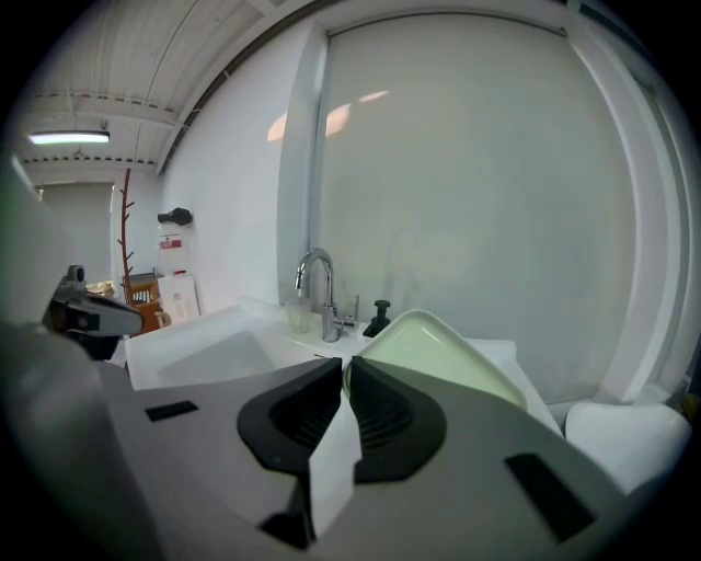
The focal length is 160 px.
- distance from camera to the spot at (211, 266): 32.8 inches
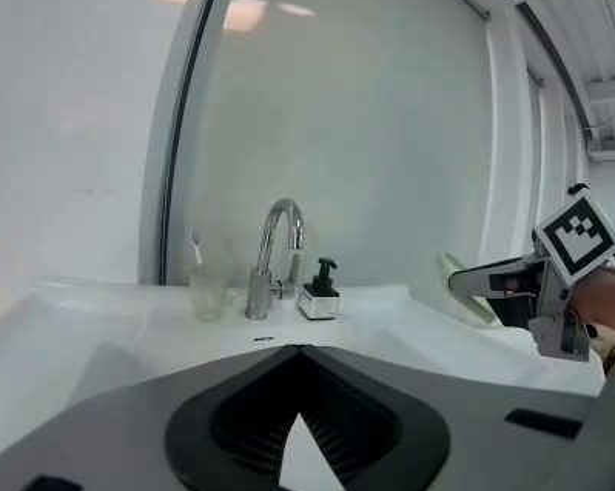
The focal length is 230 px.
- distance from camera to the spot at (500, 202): 44.1 inches
